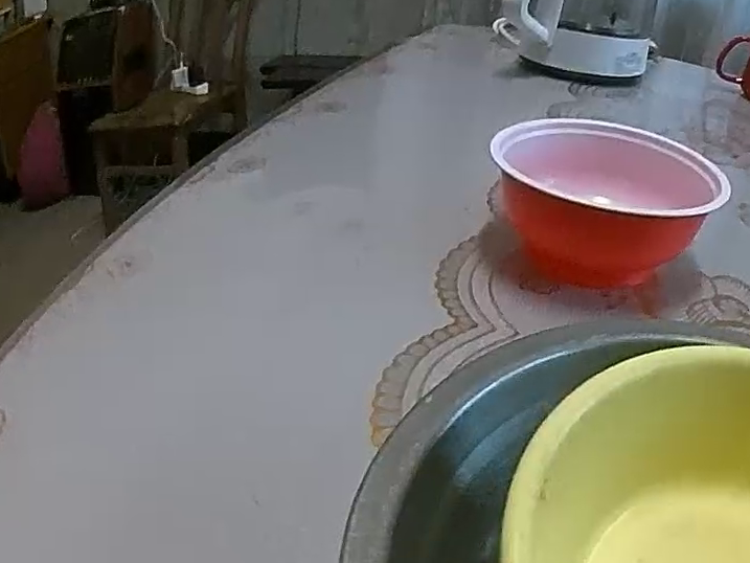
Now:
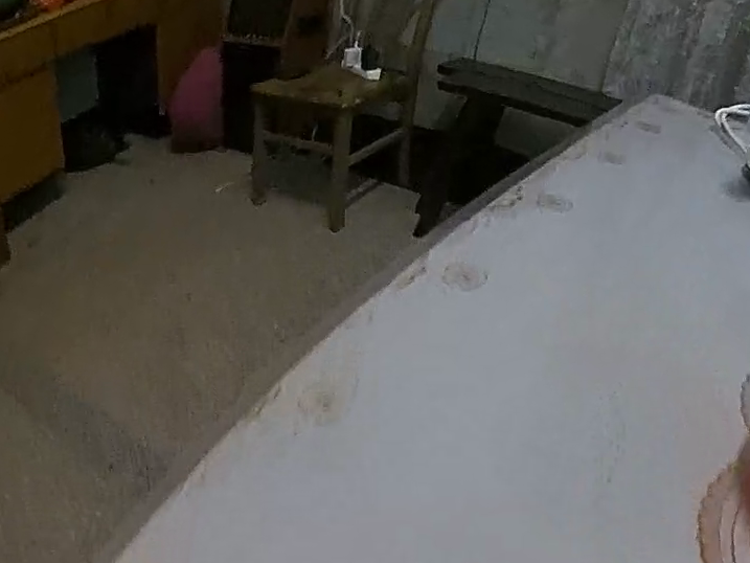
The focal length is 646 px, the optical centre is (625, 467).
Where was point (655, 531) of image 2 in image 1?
[395, 285]
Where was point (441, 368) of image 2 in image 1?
[222, 223]
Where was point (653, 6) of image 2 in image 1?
out of view
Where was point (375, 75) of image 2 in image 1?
[203, 90]
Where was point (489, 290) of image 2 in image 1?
[266, 170]
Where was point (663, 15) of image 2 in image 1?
out of view
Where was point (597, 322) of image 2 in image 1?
[358, 171]
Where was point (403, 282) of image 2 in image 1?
[195, 180]
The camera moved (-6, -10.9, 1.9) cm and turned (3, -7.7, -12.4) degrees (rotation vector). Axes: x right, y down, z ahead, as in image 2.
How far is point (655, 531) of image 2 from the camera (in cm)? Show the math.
In image 1: (395, 285)
Lens distortion: too large to triangulate
Depth by eye: about 26.2 cm
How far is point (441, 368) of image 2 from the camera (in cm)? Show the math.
In image 1: (222, 223)
Lens distortion: too large to triangulate
Depth by eye: about 29.2 cm
